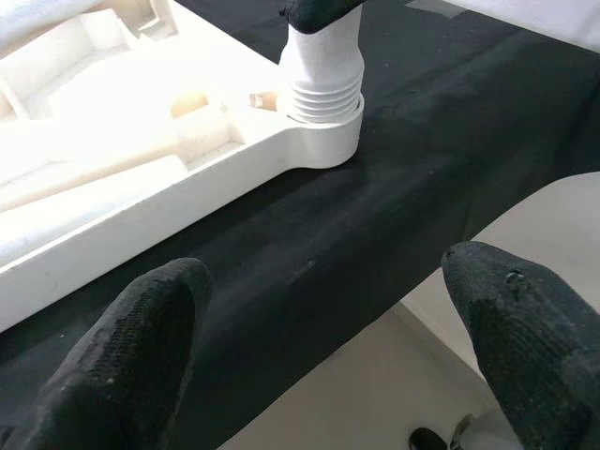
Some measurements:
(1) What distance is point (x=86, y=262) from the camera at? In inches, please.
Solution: I'd estimate 8.0 inches.
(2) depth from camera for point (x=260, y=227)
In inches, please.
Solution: About 9.5 inches.
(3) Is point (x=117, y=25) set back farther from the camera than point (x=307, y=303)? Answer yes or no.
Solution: yes
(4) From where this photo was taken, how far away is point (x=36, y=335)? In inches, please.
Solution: That's 7.8 inches.
